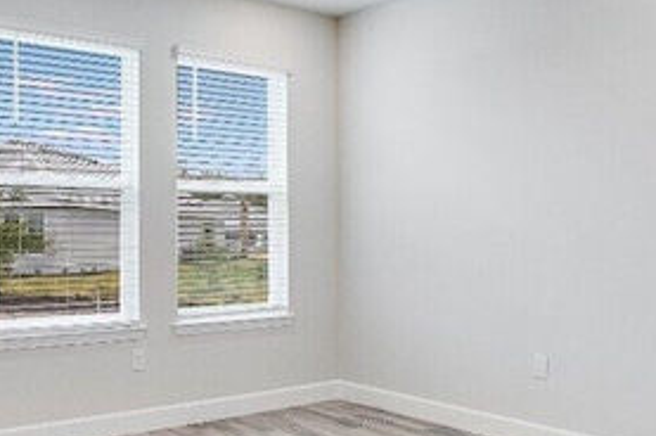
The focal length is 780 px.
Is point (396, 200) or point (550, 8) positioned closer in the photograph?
point (550, 8)

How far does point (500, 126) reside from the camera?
4.66m

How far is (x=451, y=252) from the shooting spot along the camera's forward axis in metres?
4.91

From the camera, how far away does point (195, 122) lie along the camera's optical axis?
16.3 ft

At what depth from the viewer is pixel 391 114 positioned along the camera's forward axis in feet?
17.4

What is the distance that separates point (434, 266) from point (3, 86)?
277cm

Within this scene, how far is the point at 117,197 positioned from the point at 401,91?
78.0 inches

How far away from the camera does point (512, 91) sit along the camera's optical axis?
4.60 meters

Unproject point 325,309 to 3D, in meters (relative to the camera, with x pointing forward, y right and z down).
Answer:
(5.62, -0.03, 0.65)

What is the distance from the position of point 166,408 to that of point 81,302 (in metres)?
0.85

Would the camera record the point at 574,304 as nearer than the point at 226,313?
Yes

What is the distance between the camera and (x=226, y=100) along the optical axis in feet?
16.9

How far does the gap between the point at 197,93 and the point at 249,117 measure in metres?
0.44

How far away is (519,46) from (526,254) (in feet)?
3.83

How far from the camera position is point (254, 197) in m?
5.33

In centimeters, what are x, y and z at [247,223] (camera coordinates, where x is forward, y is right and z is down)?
(529, -56, 4)

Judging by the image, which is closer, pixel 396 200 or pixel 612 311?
pixel 612 311

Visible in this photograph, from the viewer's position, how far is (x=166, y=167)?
477 cm

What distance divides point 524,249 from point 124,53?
2.59 meters

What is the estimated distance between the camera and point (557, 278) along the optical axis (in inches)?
172

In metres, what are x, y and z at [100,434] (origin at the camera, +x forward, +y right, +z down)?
(4.38, -1.31, 1.25)
